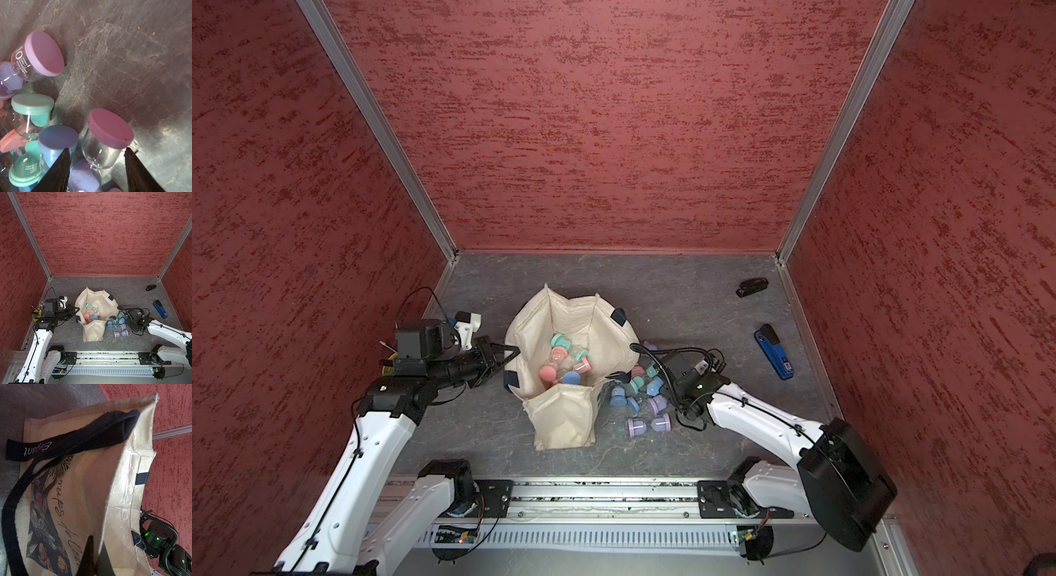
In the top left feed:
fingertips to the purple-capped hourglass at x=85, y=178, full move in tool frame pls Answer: Left 0.011 m; down 0.031 m; back 0.001 m
